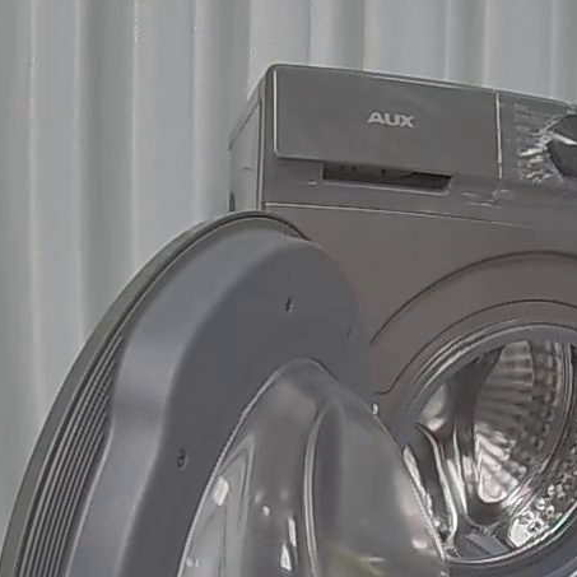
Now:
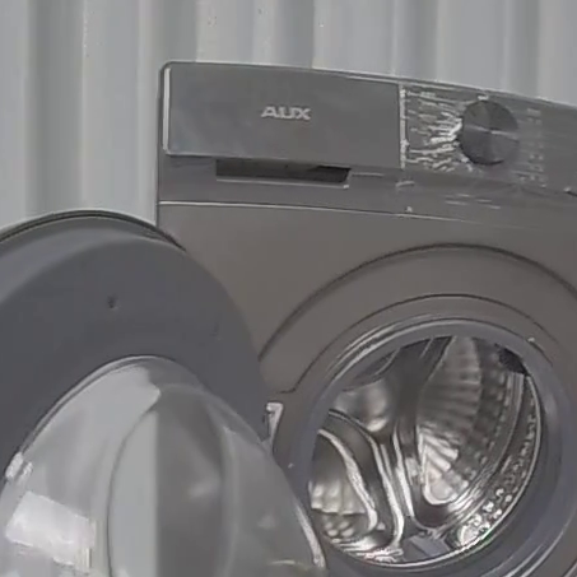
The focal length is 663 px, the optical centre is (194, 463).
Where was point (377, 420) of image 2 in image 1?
[437, 419]
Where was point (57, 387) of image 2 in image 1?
[249, 390]
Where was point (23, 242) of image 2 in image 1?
[212, 243]
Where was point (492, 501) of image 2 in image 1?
[544, 497]
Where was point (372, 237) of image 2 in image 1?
[468, 244]
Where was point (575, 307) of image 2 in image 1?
out of view
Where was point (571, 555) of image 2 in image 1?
out of view
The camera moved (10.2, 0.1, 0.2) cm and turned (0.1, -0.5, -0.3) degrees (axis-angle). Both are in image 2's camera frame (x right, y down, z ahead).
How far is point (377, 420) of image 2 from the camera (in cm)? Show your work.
In image 1: (437, 419)
Lens distortion: too large to triangulate
Depth by eye ≈ 93.4 cm
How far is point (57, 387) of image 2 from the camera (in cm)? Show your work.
In image 1: (249, 390)
Lens distortion: small
Corrected for the turn = (249, 390) rotated by (-0.1, 0.5, 0.3) degrees = (255, 391)
Parallax in x = 255 − 57 = 198 px
Pixels from centre = 255 − 194 = 61 px
Depth = (focal length × move right − pixels from centre × move ahead) ÷ parallax = (663 × 10.2 − 61 × 0.2) ÷ 198 = (6762.6 − 12.2) ÷ 198 = 6750.4 ÷ 198 = 34.1 cm
